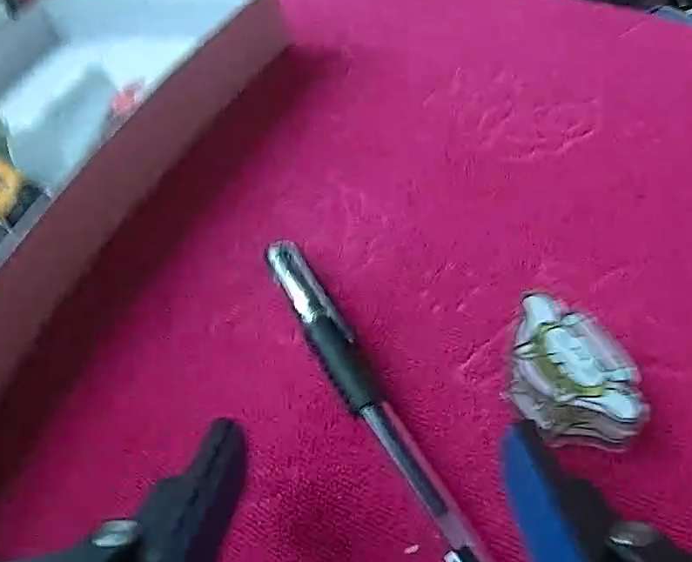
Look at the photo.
Q1. Say the depth of pixel (573, 453).
A1. Depth: 4.2 inches.

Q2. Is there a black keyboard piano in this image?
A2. no

Q3. Any black pen in view?
A3. yes

